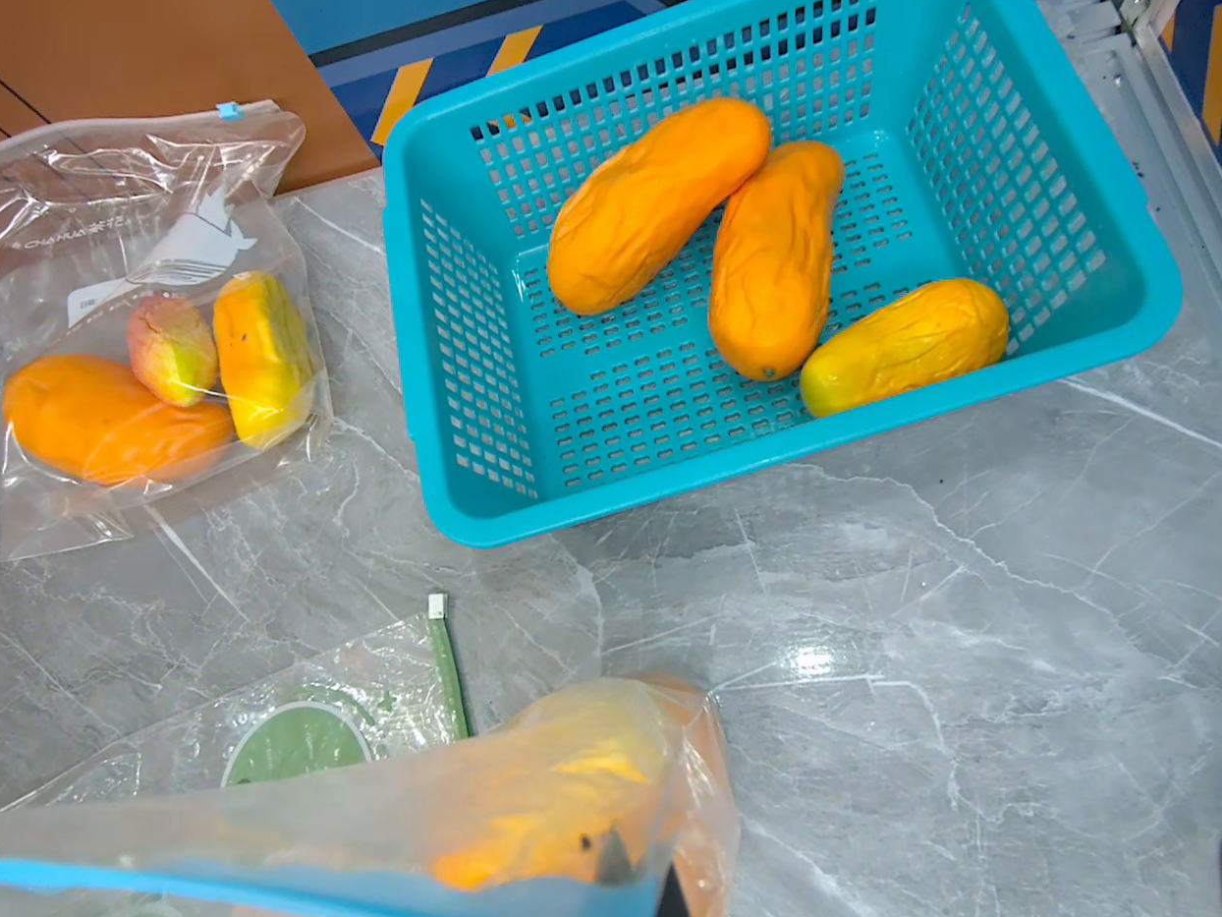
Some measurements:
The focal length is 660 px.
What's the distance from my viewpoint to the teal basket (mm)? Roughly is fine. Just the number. 405
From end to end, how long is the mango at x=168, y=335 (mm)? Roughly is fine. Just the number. 76
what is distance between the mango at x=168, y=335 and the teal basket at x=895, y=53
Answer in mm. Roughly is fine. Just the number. 486
